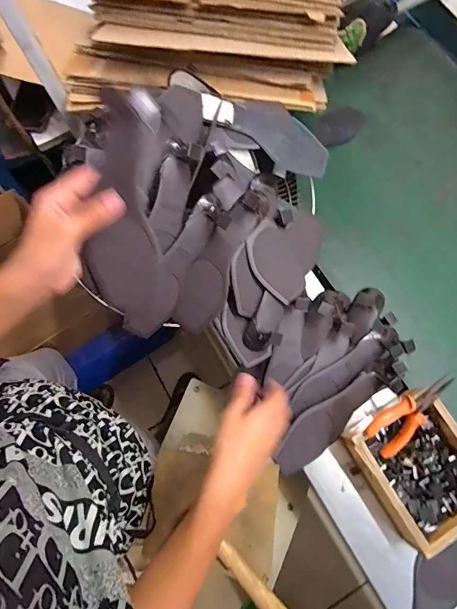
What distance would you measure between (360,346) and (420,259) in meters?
0.266

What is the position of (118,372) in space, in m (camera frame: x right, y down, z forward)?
(-0.395, 0.245, 1.343)

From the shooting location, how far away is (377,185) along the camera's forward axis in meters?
0.763

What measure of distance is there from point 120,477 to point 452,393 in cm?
58.8

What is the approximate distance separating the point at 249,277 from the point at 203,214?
11.5 cm

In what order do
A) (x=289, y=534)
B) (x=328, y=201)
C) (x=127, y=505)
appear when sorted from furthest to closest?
(x=328, y=201), (x=289, y=534), (x=127, y=505)

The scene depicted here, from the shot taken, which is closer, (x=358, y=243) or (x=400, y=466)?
(x=400, y=466)

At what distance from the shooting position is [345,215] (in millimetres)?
741

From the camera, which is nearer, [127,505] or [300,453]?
[127,505]

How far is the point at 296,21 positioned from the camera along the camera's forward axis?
61.8cm

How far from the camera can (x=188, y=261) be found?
1.770 ft

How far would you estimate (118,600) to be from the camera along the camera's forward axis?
0.269 m

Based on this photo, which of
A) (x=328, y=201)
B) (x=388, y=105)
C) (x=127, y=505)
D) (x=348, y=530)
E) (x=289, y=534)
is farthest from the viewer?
(x=388, y=105)

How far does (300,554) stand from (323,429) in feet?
3.168

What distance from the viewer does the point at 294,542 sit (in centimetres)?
129.6

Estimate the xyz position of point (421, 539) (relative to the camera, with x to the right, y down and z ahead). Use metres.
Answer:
(0.256, 0.312, 0.495)

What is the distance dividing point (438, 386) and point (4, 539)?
550mm

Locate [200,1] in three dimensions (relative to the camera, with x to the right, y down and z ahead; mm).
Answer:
(-47, -510, 625)

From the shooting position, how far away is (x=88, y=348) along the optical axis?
1.126 m

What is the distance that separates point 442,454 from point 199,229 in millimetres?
496

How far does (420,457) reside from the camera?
567 millimetres

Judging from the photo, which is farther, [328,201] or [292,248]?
[328,201]

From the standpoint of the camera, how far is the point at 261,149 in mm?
593
